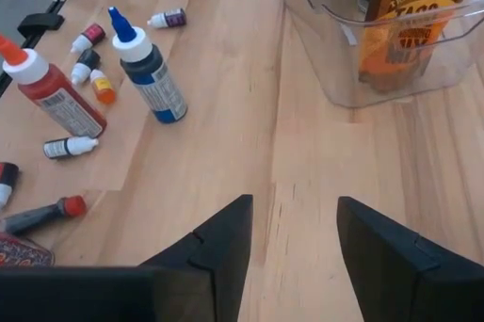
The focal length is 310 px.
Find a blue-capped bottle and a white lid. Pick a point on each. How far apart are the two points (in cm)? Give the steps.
Blue-capped bottle: pixel (141, 61), depth ~ 25.2 cm
White lid: pixel (26, 72), depth ~ 24.2 cm
Offset across the image ~ 8.9 cm
Depth offset = 25.2 - 24.2 = 1.0 cm
Straight-line distance = sqrt(offset across the image**2 + depth offset**2) = sqrt(8.9**2 + 1.0**2) = 9.0 cm
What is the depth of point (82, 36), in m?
0.382
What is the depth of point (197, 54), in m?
0.368
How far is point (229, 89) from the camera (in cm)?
33.4
